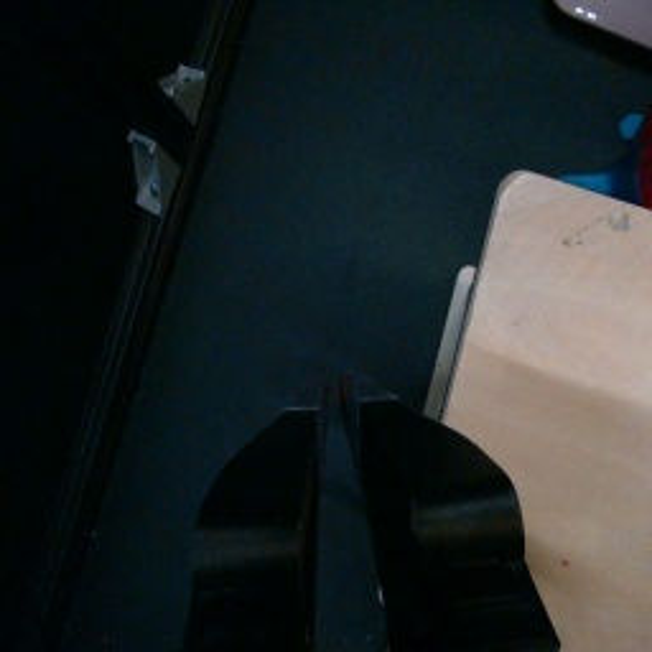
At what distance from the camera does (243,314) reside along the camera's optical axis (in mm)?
244

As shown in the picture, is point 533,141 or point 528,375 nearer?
point 528,375

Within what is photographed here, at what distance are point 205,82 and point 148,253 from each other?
0.085 m

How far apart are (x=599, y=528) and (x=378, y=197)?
161mm

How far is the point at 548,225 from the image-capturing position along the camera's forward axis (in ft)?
0.440

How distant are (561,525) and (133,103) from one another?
0.240m

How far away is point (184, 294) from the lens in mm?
251

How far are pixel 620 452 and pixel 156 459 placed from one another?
9.27 inches

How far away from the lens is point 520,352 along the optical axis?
0.131m

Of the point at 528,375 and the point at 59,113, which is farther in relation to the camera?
the point at 59,113

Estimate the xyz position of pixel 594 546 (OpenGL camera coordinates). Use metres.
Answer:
(0.086, -0.052, -0.125)

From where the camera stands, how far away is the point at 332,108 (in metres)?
0.243

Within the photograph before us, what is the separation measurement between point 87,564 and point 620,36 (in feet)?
1.269

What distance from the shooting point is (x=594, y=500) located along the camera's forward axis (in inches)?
4.95

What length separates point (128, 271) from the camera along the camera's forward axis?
0.781 feet

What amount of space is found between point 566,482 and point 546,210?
0.068 metres

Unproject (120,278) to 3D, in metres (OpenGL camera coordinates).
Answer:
(-0.123, 0.022, -0.237)

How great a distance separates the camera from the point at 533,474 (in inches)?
5.06

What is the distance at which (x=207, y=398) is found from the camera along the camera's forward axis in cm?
24.4

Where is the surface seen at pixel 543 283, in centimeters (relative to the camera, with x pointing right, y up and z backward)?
(7.3, 1.1, -13.2)

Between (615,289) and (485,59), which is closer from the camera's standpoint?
(615,289)
